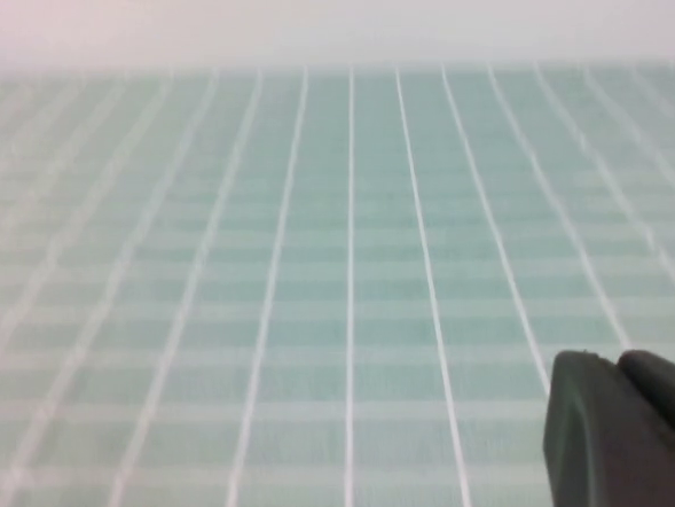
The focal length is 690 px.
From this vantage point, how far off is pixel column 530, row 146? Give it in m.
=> 0.539m
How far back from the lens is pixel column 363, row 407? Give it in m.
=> 0.324m
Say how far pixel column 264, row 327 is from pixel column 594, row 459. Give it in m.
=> 0.305m
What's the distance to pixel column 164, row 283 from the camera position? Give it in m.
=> 0.414m
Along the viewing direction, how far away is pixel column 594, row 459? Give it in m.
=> 0.080m
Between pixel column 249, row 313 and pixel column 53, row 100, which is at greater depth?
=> pixel column 53, row 100
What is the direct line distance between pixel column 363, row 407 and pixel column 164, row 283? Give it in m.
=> 0.156m
